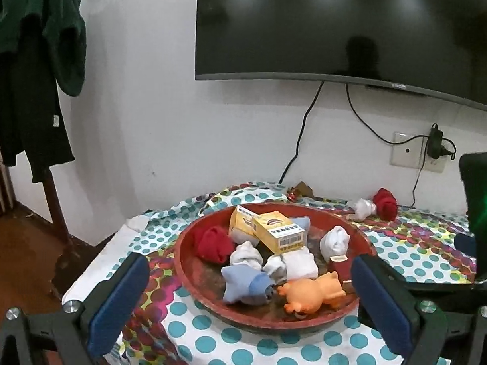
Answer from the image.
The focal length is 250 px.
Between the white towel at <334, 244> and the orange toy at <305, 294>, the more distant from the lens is the white towel.
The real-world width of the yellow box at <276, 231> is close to 0.057 meters.
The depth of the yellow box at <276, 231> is 0.358 meters.
